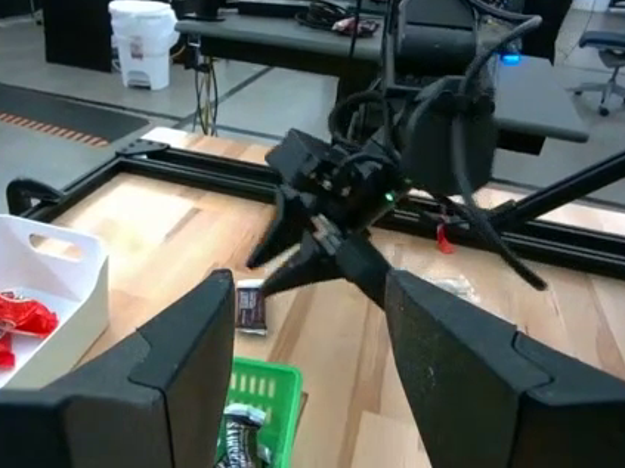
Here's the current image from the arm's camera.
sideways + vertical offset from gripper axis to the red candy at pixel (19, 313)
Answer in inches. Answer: 8.8 in to the left / 6.7 in down.
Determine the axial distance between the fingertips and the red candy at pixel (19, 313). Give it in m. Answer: 0.254 m.
